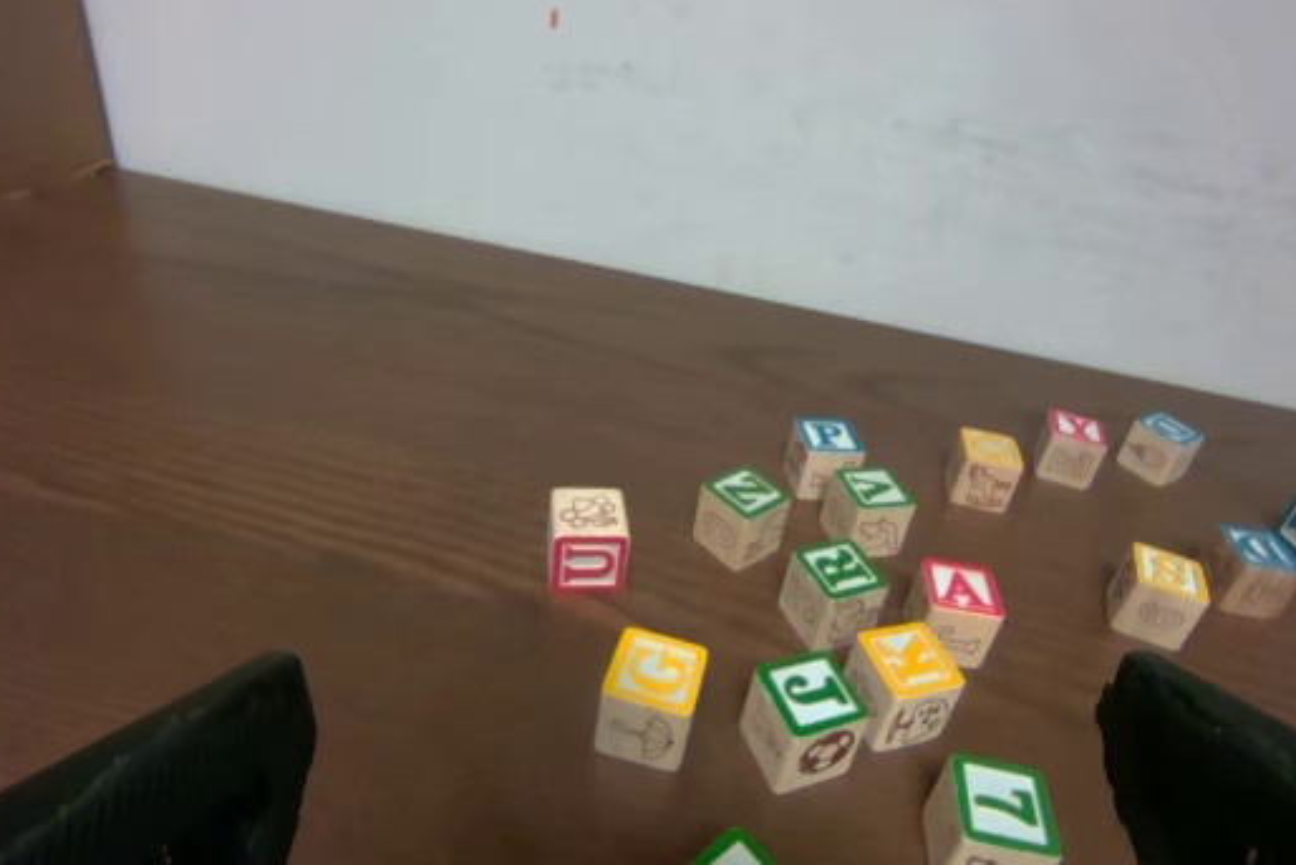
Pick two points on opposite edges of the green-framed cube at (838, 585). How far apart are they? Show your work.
Physical span ≈ 4.0 cm
Endpoints: (790, 619), (871, 563)
Span in the image = sqrt((871 - 790)^2 + (619 - 563)^2) = 98 px
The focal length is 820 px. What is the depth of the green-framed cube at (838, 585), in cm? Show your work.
Distance = focal length * physical span / span in the image = 820 * 4.0 / 98 = 33.5 cm
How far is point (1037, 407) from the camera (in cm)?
54.1
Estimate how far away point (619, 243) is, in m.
0.624
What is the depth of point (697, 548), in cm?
36.9
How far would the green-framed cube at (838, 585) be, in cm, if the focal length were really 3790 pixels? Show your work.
Distance = focal length * physical span / span in the image = 3790 * 4.0 / 98 = 154.7 cm
